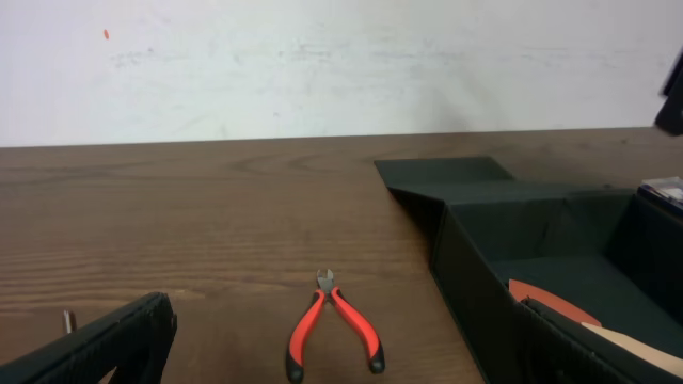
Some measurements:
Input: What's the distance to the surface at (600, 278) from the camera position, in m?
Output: Somewhere near 0.340 m.
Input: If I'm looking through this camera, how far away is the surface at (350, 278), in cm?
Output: Roughly 33.2 cm from the viewpoint.
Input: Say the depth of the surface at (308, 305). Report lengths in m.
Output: The camera is 0.303 m from the surface at (308, 305).
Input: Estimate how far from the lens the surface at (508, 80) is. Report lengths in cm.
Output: About 59.8 cm from the camera.
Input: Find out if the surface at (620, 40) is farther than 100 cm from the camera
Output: nope
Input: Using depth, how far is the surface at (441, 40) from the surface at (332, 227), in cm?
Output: Around 35.8 cm.
